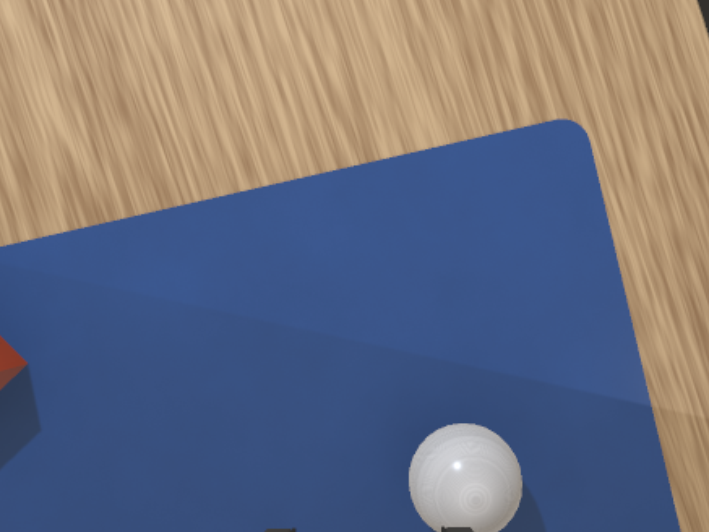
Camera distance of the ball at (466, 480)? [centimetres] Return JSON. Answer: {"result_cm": 22.6}
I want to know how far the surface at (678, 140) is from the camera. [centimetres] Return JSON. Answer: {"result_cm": 27.2}
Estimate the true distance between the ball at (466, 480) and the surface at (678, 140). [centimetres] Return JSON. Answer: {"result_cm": 16.8}
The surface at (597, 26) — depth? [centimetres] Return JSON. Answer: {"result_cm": 27.3}
